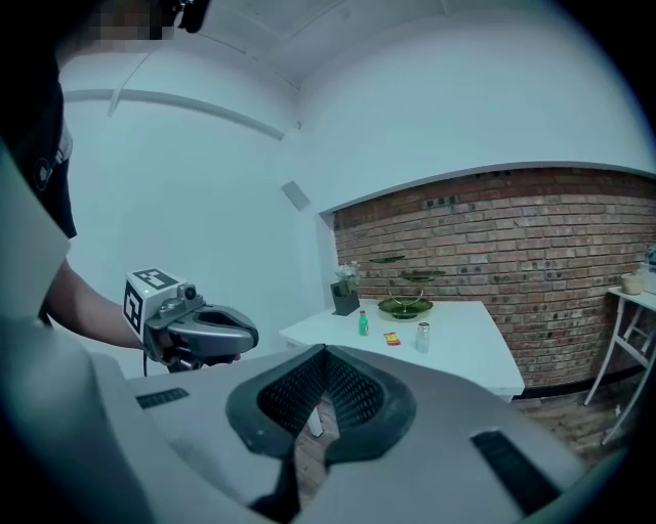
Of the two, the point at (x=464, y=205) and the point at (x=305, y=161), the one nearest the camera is the point at (x=464, y=205).
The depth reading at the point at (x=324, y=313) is 82.6 centimetres.
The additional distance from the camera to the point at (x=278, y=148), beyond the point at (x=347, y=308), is 27.8 centimetres.
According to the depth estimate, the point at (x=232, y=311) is 19.7 centimetres from the camera.
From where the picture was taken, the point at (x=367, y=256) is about 110.7 centimetres away.
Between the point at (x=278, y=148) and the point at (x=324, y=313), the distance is 129.3 centimetres.
